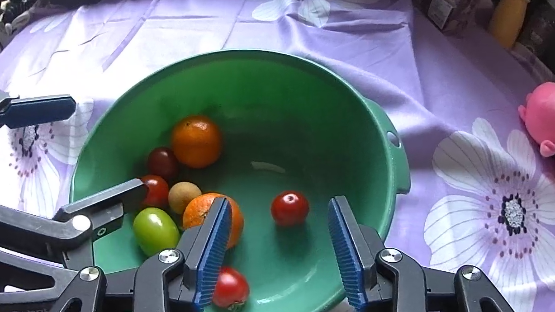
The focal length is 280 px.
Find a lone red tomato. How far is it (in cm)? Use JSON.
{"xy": [289, 208], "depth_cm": 18.9}
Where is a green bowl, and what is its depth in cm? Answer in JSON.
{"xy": [392, 138], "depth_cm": 16.2}
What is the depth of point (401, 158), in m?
0.154
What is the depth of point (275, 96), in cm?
23.1
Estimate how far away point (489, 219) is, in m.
0.208
